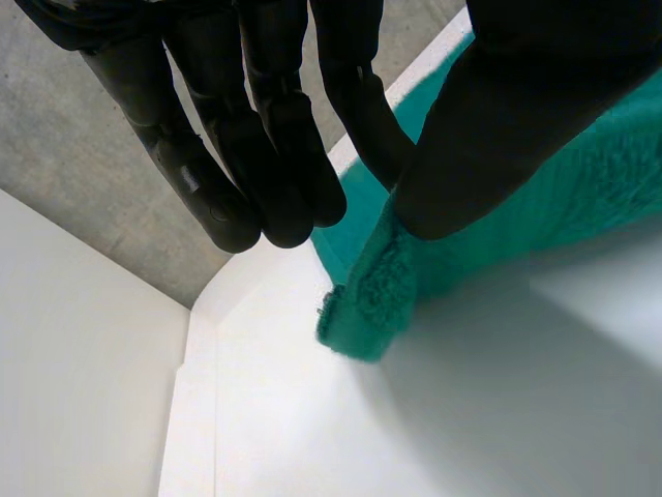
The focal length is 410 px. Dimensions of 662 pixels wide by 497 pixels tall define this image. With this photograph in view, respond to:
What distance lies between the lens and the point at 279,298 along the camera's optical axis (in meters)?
0.395

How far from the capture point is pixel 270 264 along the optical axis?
18.52 inches

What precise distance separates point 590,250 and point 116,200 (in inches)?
20.70

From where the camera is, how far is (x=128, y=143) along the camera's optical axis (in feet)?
1.627

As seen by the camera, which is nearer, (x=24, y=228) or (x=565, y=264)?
(x=565, y=264)

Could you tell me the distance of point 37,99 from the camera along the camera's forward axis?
451 millimetres

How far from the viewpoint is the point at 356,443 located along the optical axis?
21.6 centimetres

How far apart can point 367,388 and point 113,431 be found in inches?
10.76

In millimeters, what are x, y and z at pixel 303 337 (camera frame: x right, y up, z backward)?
(-22, -67, -321)

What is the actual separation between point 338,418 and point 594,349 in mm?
141

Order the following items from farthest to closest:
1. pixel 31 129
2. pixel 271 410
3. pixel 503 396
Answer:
pixel 31 129 > pixel 271 410 > pixel 503 396

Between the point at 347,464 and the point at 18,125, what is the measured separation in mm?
507

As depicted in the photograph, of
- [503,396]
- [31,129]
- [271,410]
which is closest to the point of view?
[503,396]

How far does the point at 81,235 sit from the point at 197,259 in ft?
0.493

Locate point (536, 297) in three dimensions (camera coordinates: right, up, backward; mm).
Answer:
(93, -21, -184)

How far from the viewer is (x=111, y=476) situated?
0.338m

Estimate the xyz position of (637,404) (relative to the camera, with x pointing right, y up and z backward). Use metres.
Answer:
(0.103, -0.051, -0.135)

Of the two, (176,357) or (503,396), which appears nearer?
(503,396)

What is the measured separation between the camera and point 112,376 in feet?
1.352

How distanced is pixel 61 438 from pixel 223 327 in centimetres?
17.6

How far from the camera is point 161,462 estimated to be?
374mm

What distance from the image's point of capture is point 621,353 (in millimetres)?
147

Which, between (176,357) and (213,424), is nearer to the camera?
(213,424)
